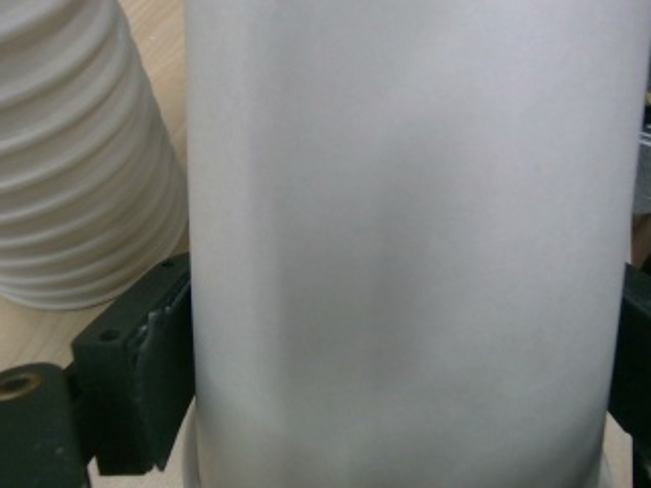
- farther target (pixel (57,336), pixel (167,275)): Pixel (57,336)
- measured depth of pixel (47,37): 3.9 inches
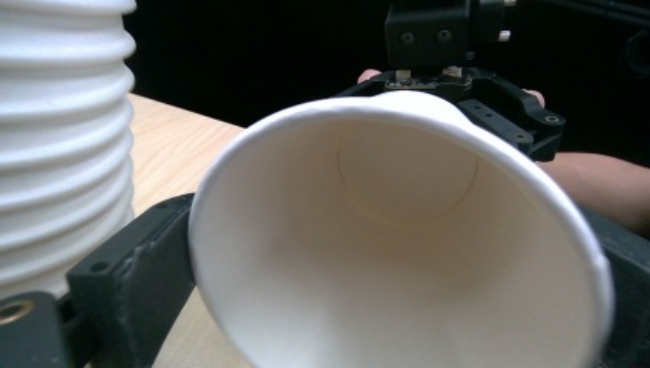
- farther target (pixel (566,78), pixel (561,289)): Pixel (566,78)
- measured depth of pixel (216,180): 2.8 inches
